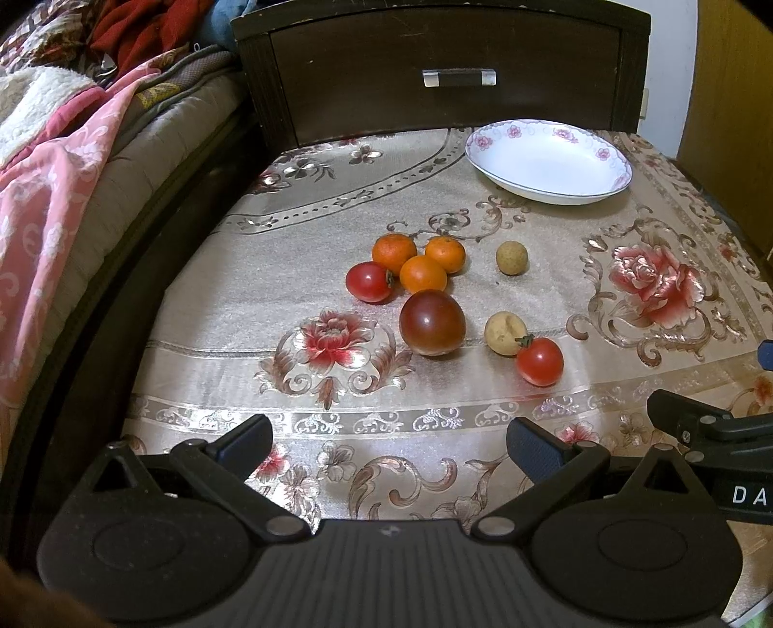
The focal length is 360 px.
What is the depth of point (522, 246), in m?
0.256
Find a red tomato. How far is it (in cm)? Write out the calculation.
Location: (368, 280)
Opposite edges: (349, 269), (389, 294)
Size in pixels = √((389 - 349)² + (294 - 269)²) = 47 px
Real size ≈ 3.4 cm
Distance = focal length · real size / size in pixels = 360 · 3.4 / 47 = 26.0 cm
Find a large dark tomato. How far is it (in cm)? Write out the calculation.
Location: (433, 328)
Opposite edges: (432, 289), (432, 356)
Size in pixels = 356 - 289 = 67 px
Real size ≈ 4.0 cm
Distance = focal length · real size / size in pixels = 360 · 4.0 / 67 = 21.5 cm
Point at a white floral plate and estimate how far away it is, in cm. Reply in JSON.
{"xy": [540, 160], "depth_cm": 34.8}
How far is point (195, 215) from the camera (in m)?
0.317
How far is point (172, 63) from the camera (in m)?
0.284
